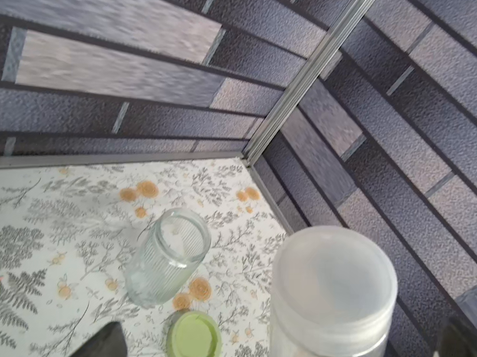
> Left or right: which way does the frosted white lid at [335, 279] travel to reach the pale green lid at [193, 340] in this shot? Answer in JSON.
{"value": "left"}
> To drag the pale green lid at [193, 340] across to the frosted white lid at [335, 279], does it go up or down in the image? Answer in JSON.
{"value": "up"}
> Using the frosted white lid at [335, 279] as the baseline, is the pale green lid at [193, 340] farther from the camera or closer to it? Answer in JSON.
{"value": "farther"}
